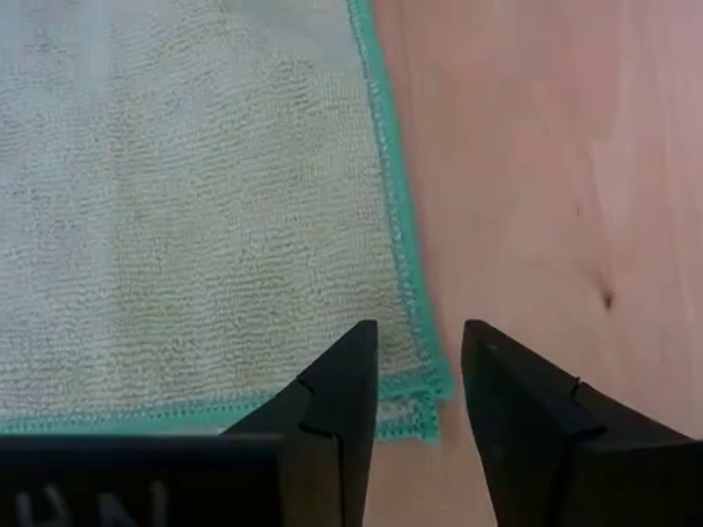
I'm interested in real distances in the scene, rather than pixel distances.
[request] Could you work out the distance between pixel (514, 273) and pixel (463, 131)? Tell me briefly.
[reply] ~46 mm
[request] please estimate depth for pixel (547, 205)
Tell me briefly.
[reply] Maybe 132 mm.
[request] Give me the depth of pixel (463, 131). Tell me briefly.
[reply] 141 mm from the camera.
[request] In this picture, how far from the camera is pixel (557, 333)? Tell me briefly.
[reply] Somewhere near 123 mm.
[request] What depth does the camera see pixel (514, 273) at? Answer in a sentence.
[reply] I'd estimate 129 mm.
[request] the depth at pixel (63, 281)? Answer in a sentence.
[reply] Pixel (63, 281) sits about 142 mm away.
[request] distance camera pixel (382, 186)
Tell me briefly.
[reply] Roughly 139 mm from the viewpoint.
